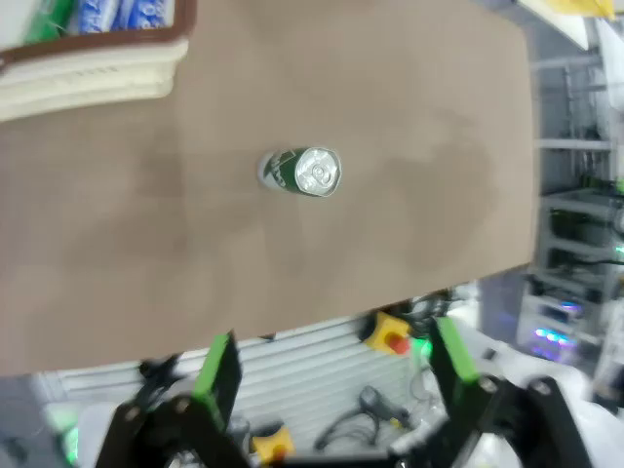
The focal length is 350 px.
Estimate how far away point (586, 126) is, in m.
2.42
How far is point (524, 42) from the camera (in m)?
0.66
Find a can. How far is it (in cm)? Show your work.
Pixel: (308, 171)
Opposite edges: (299, 148), (299, 193)
Span in the image = 193 − 148 = 45 px
Physical span ≈ 4.5 cm
Distance from the camera = focal length × physical span ÷ span in the image = 350 × 4.5 ÷ 45 = 35.0 cm
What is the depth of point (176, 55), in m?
0.23
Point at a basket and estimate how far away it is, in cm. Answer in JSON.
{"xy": [57, 85], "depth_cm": 23.7}
